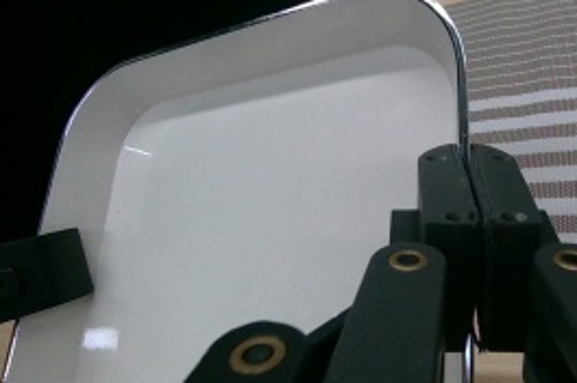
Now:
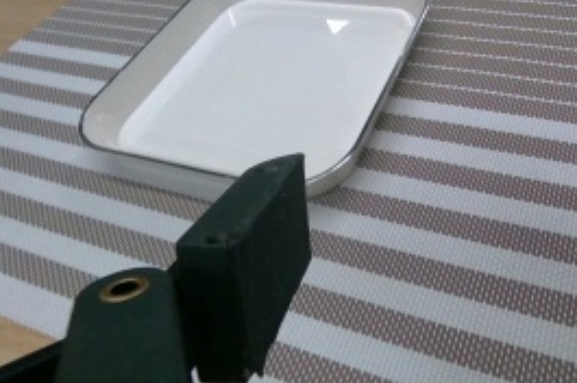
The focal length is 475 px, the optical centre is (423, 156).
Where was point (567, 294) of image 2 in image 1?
out of view
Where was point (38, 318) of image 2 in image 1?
hidden
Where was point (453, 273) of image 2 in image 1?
out of view
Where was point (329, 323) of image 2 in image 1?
out of view
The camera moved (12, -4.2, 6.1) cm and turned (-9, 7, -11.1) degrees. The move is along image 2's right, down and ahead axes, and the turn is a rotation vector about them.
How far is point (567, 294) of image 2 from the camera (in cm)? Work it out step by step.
In image 1: out of view, so can't triangulate
Depth ≈ 16.7 cm
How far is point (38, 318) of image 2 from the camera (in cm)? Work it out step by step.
In image 1: hidden, so can't triangulate
Depth ≈ 18.9 cm
